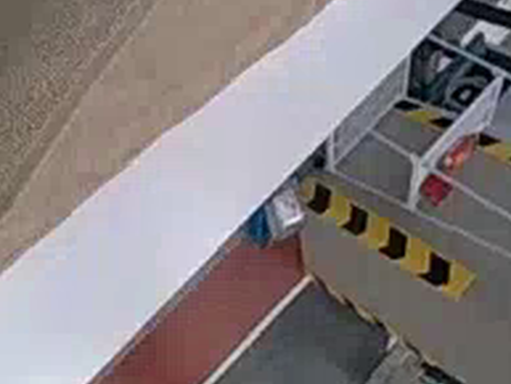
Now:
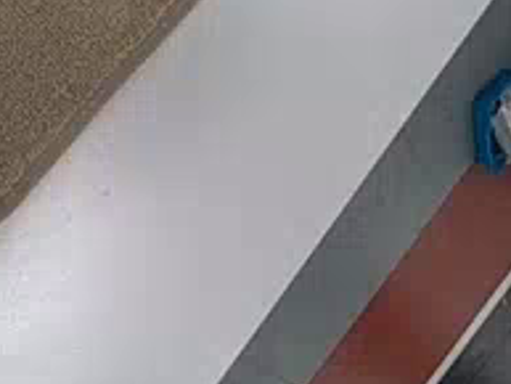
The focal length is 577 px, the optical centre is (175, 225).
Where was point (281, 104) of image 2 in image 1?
[127, 266]
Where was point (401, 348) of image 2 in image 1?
[162, 378]
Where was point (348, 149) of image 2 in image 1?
[157, 289]
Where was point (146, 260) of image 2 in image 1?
[32, 348]
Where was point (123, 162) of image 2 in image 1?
[36, 296]
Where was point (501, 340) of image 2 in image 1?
[242, 379]
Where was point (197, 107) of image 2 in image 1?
[82, 268]
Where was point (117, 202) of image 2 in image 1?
[27, 317]
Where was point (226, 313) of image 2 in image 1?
[67, 379]
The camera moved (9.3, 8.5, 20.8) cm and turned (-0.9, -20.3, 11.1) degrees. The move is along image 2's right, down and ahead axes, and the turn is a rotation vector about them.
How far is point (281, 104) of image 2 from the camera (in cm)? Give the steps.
Match in image 1: (127, 266)
Lens distortion: small
Corrected for the turn = (127, 266) rotated by (0.9, 20.3, -11.1) degrees = (343, 247)
Parallax in y = 247 - 104 = 143 px
Pixels from centre = 247 - 225 = 22 px
Depth = (focal length × move down - pixels from centre × move ahead) / parallax = (577 × 8.5 - 22 × 20.8) / 143 = (4904.5 - 457.6) / 143 = 4446.9 / 143 = 31.1 cm
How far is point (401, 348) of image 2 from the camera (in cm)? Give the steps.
Match in image 1: (162, 378)
Lens distortion: small
Corrected for the turn = (162, 378) rotated by (0.9, 20.3, -11.1) degrees = (404, 357)
Parallax in y = 357 - 348 = 9 px, too small to triangulate
Depth by eye ≈ 229.0 cm
